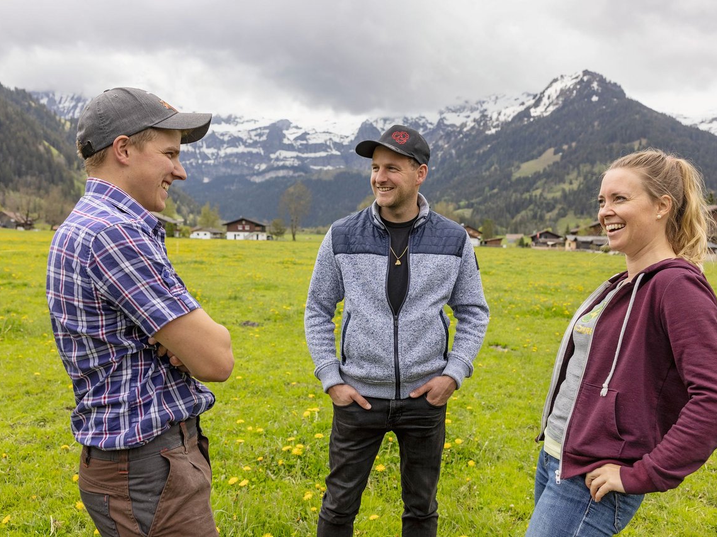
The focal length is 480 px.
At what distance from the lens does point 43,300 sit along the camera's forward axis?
1633 centimetres

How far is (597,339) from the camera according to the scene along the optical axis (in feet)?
9.12

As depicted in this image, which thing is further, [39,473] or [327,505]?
[39,473]

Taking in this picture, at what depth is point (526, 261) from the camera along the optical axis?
41.9 m

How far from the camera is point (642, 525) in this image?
518 centimetres

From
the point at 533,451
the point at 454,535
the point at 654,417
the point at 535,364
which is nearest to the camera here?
the point at 654,417

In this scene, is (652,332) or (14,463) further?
(14,463)

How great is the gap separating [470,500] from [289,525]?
207 centimetres

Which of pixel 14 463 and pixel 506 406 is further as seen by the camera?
pixel 506 406

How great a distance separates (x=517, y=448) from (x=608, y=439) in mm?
4751

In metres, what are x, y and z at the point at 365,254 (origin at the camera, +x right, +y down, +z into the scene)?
(0.06, -0.11, 3.98)

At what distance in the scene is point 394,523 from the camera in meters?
4.93

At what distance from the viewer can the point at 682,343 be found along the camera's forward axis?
2345 mm

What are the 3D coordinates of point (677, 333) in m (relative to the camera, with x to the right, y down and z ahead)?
(1.55, 0.32, 2.36)

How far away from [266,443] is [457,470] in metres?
2.56

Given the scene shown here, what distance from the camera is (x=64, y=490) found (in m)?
5.26

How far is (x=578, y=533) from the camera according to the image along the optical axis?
8.67ft

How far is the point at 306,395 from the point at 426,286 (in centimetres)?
543

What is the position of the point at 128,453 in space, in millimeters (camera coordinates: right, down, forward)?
(-1186, 954, 2417)

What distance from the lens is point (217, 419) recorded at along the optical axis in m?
7.41

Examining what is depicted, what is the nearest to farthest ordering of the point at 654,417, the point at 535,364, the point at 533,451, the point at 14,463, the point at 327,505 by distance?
the point at 654,417 → the point at 327,505 → the point at 14,463 → the point at 533,451 → the point at 535,364

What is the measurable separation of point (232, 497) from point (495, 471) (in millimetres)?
3252

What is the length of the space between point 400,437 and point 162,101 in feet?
10.4
